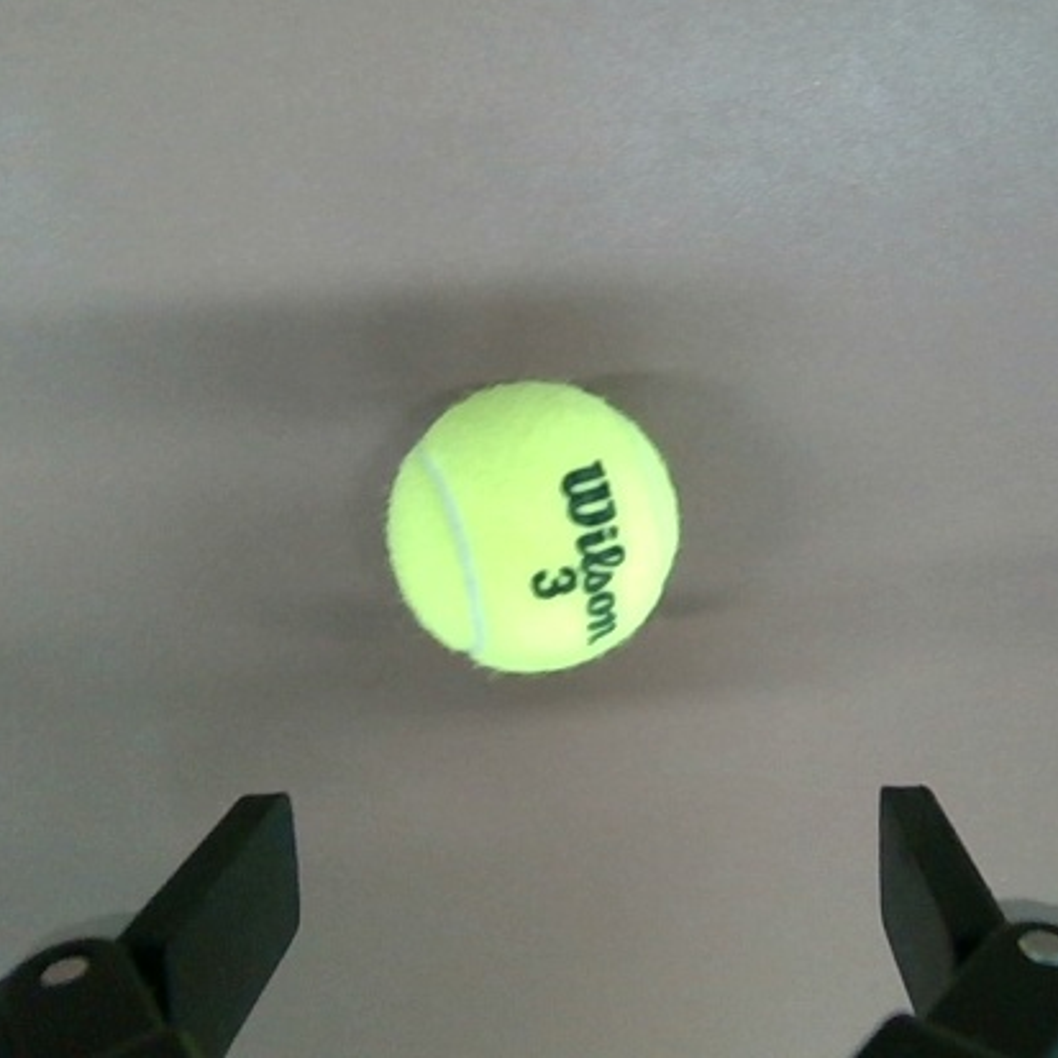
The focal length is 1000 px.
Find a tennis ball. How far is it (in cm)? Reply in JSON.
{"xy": [531, 513], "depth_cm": 21.1}
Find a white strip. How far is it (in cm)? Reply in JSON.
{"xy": [452, 508], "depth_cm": 21.4}
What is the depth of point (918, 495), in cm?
27.1
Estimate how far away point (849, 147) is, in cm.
24.9
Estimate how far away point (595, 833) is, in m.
0.293
